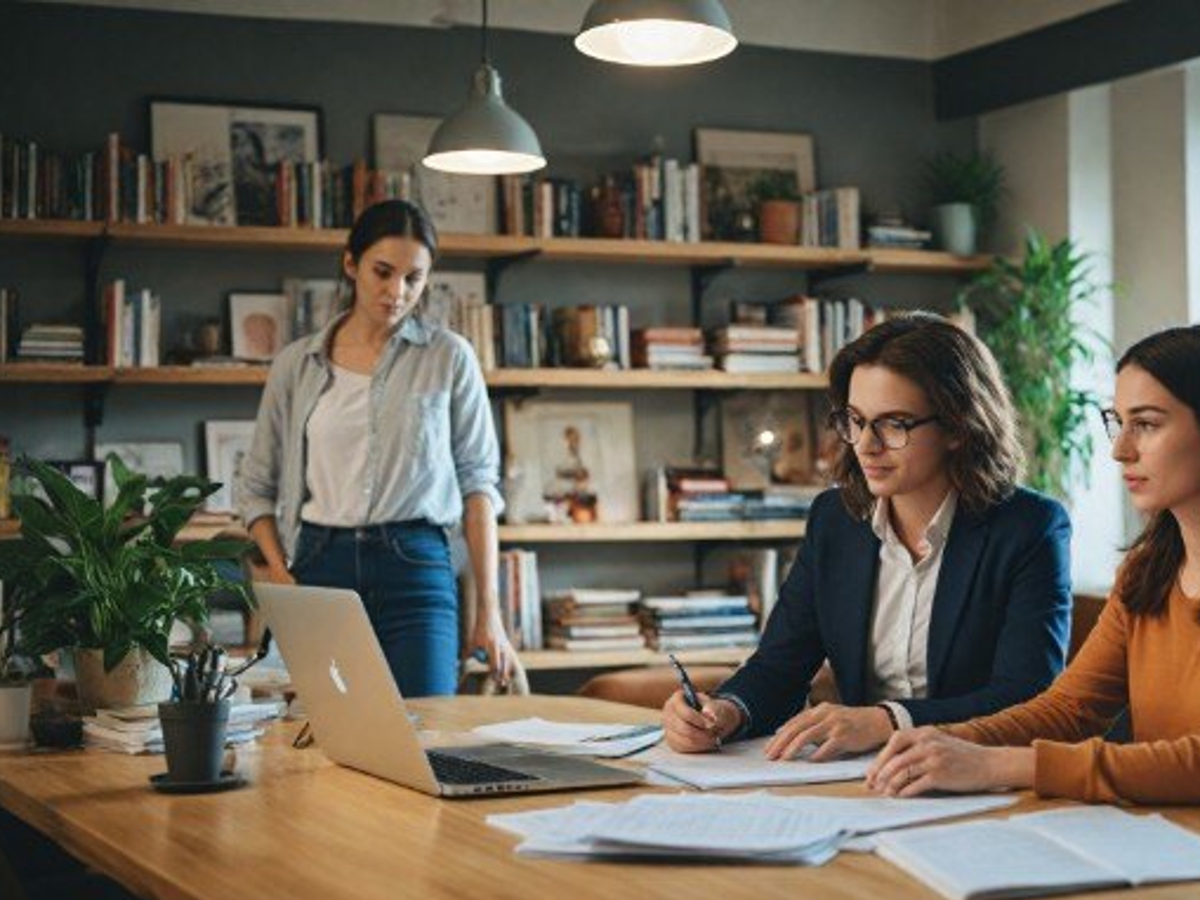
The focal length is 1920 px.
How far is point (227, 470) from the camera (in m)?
5.480
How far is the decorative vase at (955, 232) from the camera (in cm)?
621.5
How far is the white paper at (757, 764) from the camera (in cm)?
229.7
